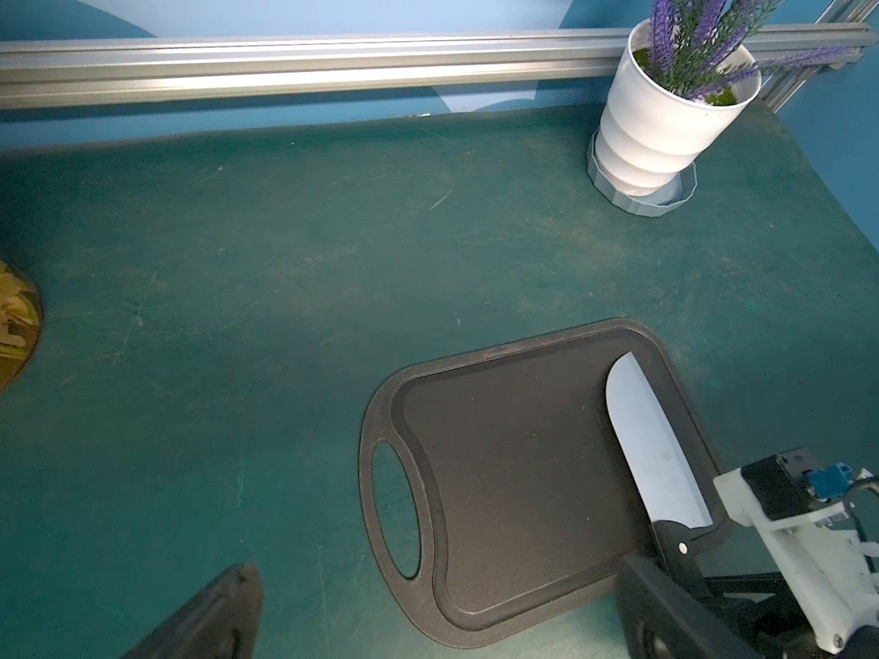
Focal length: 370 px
Query: Measure the sideways offset of the board @ (489,484) from the jaws.
A. right: 3.9 centimeters B. left: 3.9 centimeters
Result: A.
Query: how far ahead of the gripper tips is the board @ (489,484) along its axis
A. 15.5 centimeters B. 7.4 centimeters
Result: A.
